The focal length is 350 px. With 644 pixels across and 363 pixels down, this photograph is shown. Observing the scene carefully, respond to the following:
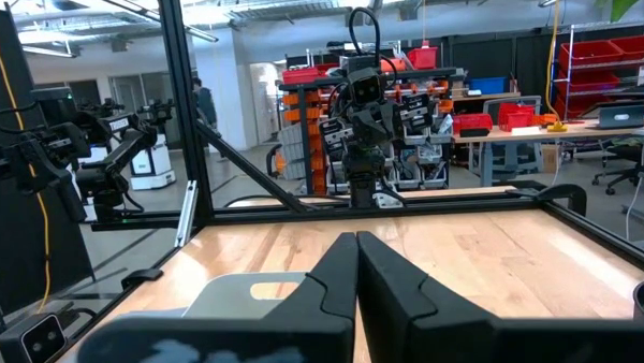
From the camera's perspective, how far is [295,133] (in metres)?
2.64

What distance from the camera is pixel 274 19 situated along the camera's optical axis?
4803 mm

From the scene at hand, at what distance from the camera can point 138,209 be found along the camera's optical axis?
0.84 metres

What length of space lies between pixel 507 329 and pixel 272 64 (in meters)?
5.29

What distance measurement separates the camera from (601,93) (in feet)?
11.09

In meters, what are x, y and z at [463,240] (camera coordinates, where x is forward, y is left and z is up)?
(0.604, -0.246, -0.102)

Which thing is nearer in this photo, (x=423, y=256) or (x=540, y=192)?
(x=423, y=256)

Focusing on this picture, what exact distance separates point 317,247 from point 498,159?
270.5cm

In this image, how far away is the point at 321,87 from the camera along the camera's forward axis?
2.40 meters

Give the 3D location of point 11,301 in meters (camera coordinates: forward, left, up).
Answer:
(1.867, 1.707, -0.657)

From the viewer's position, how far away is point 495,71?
363.8cm

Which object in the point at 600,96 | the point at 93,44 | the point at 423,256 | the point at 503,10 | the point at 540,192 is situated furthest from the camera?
the point at 93,44

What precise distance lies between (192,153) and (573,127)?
8.192ft

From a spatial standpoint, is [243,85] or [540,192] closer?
[540,192]

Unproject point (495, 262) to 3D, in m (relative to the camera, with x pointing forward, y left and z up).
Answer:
(0.516, -0.259, -0.121)

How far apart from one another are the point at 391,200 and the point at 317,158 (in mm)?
1814

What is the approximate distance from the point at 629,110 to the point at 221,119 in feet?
14.49

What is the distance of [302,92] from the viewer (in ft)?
7.91

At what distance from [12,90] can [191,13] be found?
333.1 cm

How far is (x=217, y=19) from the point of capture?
4694mm

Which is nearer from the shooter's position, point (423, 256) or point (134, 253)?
point (423, 256)

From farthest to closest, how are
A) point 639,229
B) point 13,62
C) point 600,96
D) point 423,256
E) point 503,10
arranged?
point 503,10
point 600,96
point 639,229
point 13,62
point 423,256

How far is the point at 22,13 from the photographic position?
169.17 inches
